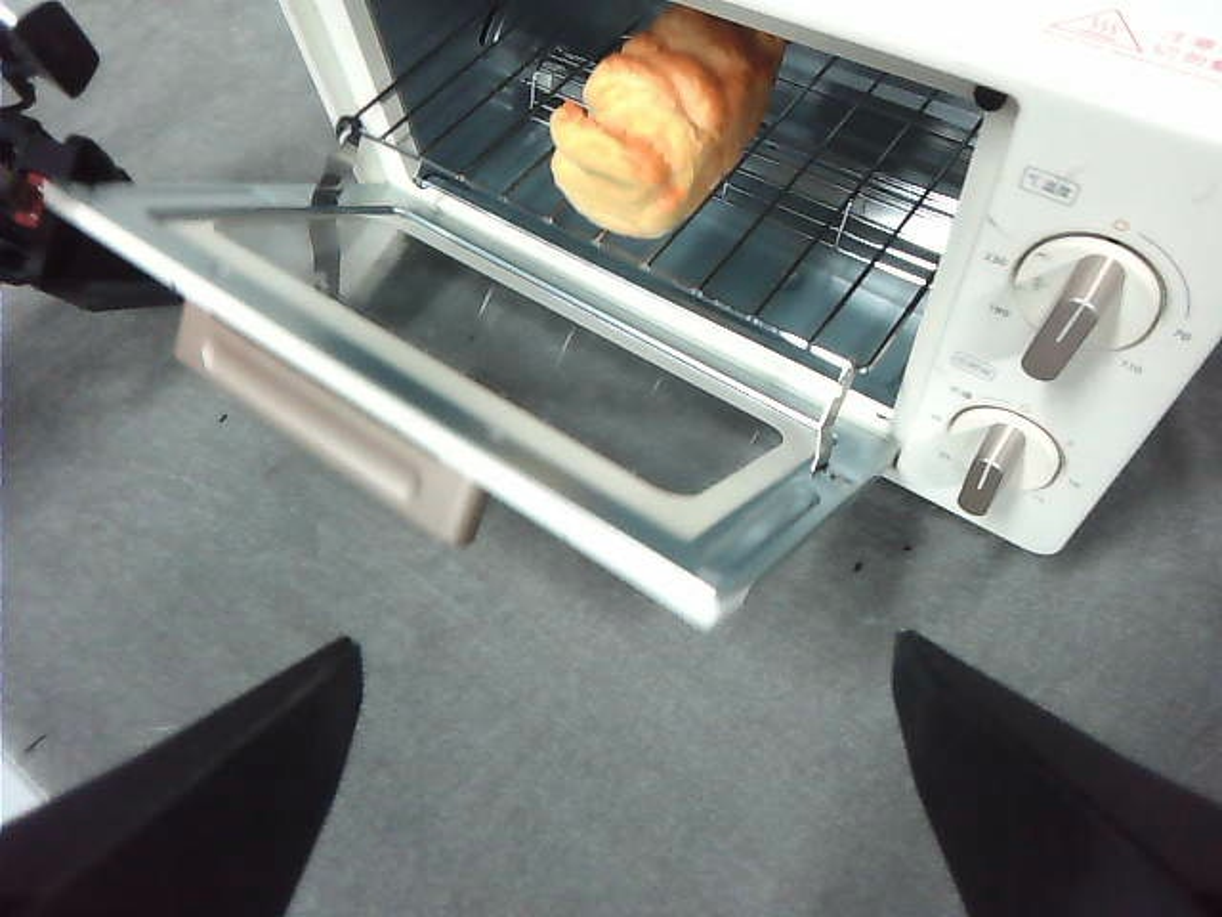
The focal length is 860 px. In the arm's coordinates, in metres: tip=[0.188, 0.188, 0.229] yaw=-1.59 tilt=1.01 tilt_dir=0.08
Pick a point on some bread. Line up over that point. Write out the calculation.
Bread: at (659, 115)
Going straight down, the gripper lands at: (710, 911)
Gap right in the image: about 0.001 m
Gap up in the image: about 0.234 m
Image right, in the arm's axes = (cos(yaw), sin(yaw)) = (cos(-1.59), sin(-1.59)) = (-0.019, -1.000)
Image up, in the arm's axes = (-sin(yaw), cos(yaw)) = (1.000, -0.019)
Move = gap right * image right + gap up * image up = 0.001 * (-0.019, -1.000) + 0.234 * (1.000, -0.019) = (0.234, -0.005) m
Target = tip + move = (0.188, 0.188) + (0.234, -0.005) = (0.422, 0.183) m
Length of the move = sqrt(0.234^2 + (-0.005)^2) = 0.234 m
Lined up before the move (within 0.02 m)? 0.234 >= 0.02, so no
